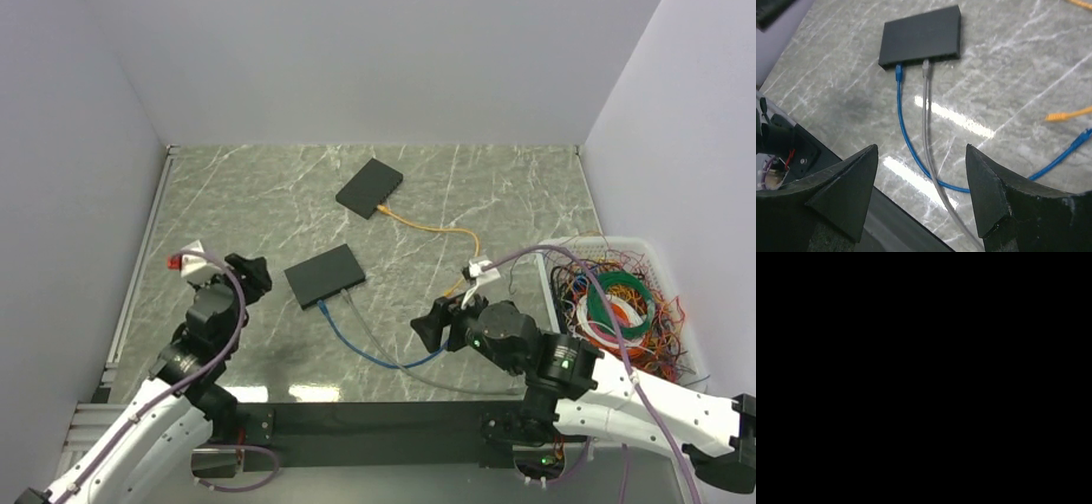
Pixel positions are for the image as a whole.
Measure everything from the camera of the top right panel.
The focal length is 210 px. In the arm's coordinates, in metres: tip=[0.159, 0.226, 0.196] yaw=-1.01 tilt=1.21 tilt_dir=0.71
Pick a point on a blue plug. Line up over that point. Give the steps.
Blue plug: pixel (899, 72)
Going straight down, the gripper lands at: (972, 171)
Gap right in the image ≈ -0.122 m
Gap up in the image ≈ 0.187 m
Image right, in the arm's axes = (cos(yaw), sin(yaw)) = (cos(-1.01), sin(-1.01)) = (0.532, -0.847)
Image up, in the arm's axes = (-sin(yaw), cos(yaw)) = (0.847, 0.532)
Move = gap right × image right + gap up × image up = -0.122 × (0.532, -0.847) + 0.187 × (0.847, 0.532) = (0.093, 0.203) m
Goal = tip + move = (0.159, 0.226) + (0.093, 0.203) = (0.252, 0.429) m
Length of the move = √(0.093² + 0.203²) = 0.223 m
Lined up before the move (within 0.02 m)? 0.223 ≥ 0.02, so no
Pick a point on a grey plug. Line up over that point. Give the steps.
Grey plug: pixel (925, 65)
Going straight down, the gripper lands at: (972, 171)
Gap right in the image ≈ -0.069 m
Gap up in the image ≈ 0.190 m
Image right, in the arm's axes = (cos(yaw), sin(yaw)) = (cos(-1.01), sin(-1.01)) = (0.532, -0.847)
Image up, in the arm's axes = (-sin(yaw), cos(yaw)) = (0.847, 0.532)
Move = gap right × image right + gap up × image up = -0.069 × (0.532, -0.847) + 0.190 × (0.847, 0.532) = (0.124, 0.160) m
Goal = tip + move = (0.159, 0.226) + (0.124, 0.160) = (0.283, 0.386) m
Length of the move = √(0.124² + 0.160²) = 0.202 m
Lined up before the move (within 0.02 m)? 0.202 ≥ 0.02, so no
